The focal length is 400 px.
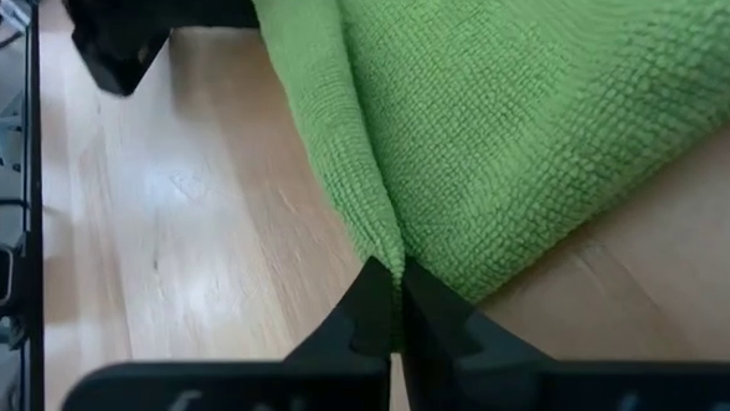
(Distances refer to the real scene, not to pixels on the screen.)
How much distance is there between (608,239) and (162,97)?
0.746ft

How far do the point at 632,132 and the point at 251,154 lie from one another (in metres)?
0.13

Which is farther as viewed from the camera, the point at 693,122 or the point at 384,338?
the point at 693,122

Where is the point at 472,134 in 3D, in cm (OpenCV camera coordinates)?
(3.0, -2.0, 11.3)

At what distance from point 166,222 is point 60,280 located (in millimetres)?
121

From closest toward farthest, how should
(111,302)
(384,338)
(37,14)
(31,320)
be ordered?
(384,338), (111,302), (31,320), (37,14)

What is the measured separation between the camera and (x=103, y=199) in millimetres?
243

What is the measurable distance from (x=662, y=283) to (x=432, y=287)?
48mm

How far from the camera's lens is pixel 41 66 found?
370 mm

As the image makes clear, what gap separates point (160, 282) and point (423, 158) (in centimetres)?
14.1

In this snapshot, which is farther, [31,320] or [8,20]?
[8,20]

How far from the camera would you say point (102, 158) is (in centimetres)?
25.5

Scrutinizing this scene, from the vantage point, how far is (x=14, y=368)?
0.25 meters

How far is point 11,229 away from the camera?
286 millimetres

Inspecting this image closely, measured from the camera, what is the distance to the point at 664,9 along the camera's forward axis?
85 mm

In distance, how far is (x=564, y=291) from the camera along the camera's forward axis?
0.09 metres

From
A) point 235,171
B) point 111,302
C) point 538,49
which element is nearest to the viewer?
point 538,49

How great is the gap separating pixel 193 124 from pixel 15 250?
0.597ft

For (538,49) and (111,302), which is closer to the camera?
(538,49)

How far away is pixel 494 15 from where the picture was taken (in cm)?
11.7

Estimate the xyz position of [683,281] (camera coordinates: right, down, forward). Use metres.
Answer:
(0.064, 0.015, 0.081)

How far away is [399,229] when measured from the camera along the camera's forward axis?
0.12m

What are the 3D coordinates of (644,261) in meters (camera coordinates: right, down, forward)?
(0.059, 0.012, 0.085)
